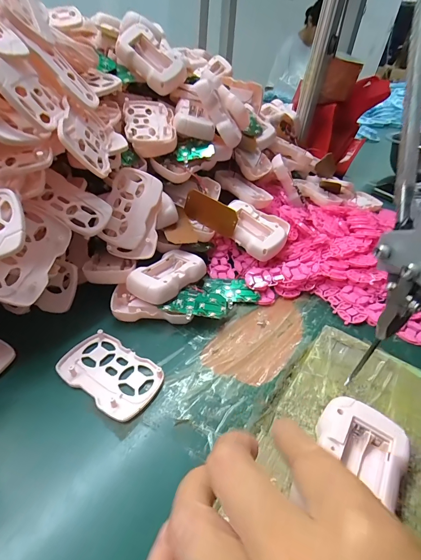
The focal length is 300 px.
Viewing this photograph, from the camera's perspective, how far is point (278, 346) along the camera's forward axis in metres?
0.30

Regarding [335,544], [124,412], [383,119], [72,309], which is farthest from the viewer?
[383,119]

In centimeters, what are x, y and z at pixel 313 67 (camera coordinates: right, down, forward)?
(19.0, -39.1, 55.1)

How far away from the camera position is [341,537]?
8.6 centimetres

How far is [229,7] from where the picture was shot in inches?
28.18

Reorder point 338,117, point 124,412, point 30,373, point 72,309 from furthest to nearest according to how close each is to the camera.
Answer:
point 338,117, point 72,309, point 30,373, point 124,412

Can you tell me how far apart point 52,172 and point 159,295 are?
0.16 meters

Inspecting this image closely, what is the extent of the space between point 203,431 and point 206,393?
0.03m

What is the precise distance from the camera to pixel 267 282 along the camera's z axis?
0.36m

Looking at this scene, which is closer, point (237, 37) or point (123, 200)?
point (123, 200)

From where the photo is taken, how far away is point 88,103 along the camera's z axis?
0.30 meters

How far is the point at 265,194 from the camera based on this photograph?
1.472 feet

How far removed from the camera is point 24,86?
0.24 meters

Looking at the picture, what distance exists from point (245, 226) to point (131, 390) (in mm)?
240

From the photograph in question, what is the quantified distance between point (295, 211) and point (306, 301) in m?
0.15

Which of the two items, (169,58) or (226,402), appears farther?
(169,58)

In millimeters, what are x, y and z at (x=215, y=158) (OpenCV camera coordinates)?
(6, -161, 396)

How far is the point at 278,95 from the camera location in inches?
57.41

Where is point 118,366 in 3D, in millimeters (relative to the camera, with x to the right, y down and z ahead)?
(-82, 77, 266)

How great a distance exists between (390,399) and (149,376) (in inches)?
7.75

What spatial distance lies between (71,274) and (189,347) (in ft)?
0.47

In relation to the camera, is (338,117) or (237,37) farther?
(237,37)

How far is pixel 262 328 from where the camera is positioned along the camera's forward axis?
0.32 m
